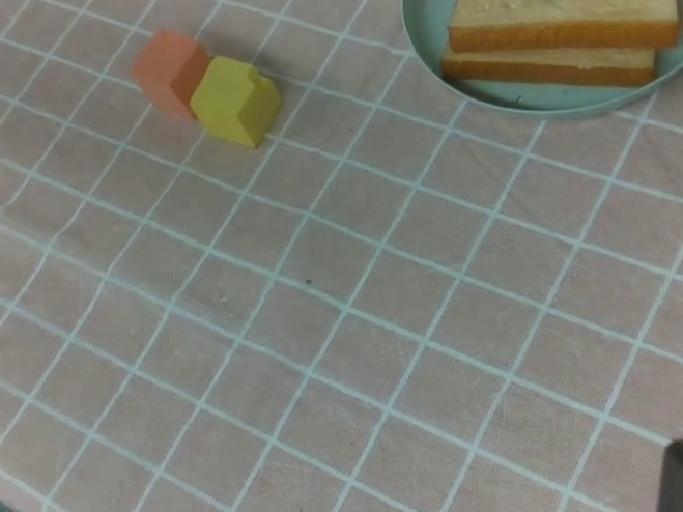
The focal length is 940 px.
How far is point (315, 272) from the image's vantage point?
52.6 centimetres

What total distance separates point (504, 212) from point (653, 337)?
104 mm

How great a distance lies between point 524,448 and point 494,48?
0.23 meters

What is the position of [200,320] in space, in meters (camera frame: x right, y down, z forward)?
(-0.080, 0.037, 0.531)

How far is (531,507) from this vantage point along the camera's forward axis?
0.44 meters

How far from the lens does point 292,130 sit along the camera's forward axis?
574 mm

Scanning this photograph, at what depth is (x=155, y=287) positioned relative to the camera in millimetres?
548

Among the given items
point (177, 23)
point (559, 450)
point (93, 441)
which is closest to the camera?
point (559, 450)

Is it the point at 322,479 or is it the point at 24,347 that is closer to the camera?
the point at 322,479

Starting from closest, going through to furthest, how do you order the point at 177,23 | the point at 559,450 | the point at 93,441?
the point at 559,450 < the point at 93,441 < the point at 177,23

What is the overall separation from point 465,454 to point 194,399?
0.15m

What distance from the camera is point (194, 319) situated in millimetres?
532

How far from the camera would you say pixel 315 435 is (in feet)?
1.59

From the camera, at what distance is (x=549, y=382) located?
0.47m

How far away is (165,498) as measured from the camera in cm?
48.9

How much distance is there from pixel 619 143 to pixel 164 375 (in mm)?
281

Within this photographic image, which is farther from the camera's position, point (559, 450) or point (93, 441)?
point (93, 441)

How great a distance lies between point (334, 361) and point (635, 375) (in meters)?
0.15

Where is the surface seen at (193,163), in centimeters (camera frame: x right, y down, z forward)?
(-9.2, -5.7, 58.2)

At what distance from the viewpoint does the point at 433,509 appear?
45.4 cm

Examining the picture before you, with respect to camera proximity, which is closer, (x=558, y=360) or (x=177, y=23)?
(x=558, y=360)

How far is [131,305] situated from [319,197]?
127mm

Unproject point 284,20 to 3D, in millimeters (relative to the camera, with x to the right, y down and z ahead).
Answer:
(-37, -154, 618)
